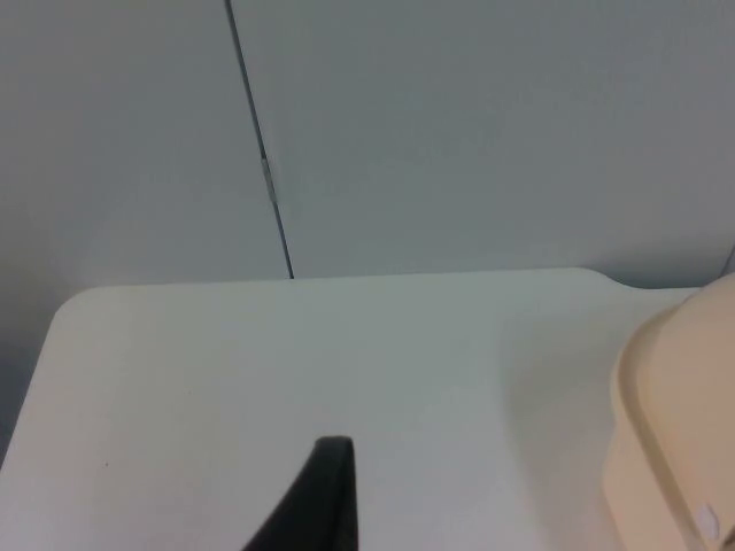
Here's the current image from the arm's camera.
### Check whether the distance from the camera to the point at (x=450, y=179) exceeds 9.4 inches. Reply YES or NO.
YES.

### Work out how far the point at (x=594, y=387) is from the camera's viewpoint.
22.1 inches.

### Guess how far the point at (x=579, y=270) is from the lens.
25.3 inches.

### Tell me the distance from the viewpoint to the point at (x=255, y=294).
25.3 inches.

